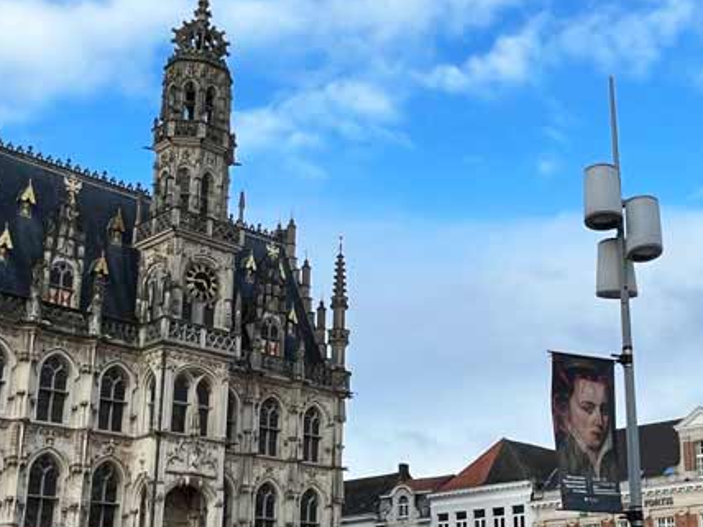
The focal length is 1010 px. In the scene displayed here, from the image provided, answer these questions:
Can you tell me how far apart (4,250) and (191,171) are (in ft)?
35.2

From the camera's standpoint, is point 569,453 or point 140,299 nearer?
point 569,453

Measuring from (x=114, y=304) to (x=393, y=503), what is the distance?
99.8ft

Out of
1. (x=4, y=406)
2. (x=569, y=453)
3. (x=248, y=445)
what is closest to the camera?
(x=569, y=453)

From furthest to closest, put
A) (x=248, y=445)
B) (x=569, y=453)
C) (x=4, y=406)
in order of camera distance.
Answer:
(x=248, y=445) → (x=4, y=406) → (x=569, y=453)

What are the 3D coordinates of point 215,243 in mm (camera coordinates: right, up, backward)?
(-6659, 874, -52083)

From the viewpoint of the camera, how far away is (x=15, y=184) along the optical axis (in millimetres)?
51657

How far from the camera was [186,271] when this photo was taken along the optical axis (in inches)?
1998

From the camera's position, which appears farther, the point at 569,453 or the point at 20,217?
the point at 20,217

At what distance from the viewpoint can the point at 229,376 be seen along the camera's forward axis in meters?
50.6

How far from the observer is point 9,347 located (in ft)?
147

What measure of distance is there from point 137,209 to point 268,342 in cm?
1031

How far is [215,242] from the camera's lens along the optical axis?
171 feet

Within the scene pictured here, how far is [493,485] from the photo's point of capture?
65.5 m

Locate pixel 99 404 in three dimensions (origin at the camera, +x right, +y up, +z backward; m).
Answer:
(-11.24, -6.46, -46.74)

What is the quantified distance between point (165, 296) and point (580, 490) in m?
41.5

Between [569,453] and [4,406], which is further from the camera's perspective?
[4,406]

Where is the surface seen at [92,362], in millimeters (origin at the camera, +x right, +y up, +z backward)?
(-11452, -4519, -46667)

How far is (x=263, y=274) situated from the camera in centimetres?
5816

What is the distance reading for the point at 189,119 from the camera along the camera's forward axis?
55.6 m

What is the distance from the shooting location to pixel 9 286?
4657cm

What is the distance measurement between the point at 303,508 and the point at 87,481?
1263 centimetres

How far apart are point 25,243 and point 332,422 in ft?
59.9
